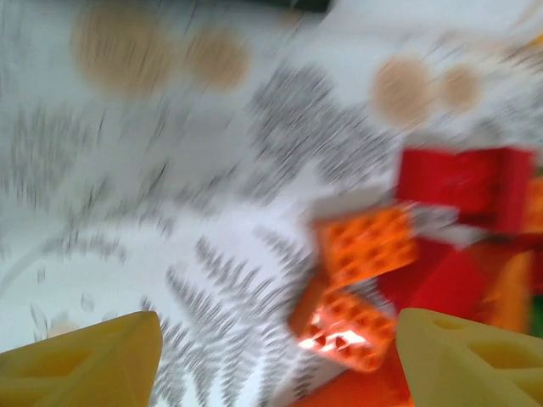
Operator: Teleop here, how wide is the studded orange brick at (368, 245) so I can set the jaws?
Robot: Roughly 3.3 cm.
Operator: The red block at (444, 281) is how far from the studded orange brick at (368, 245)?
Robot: They're about 4.3 cm apart.
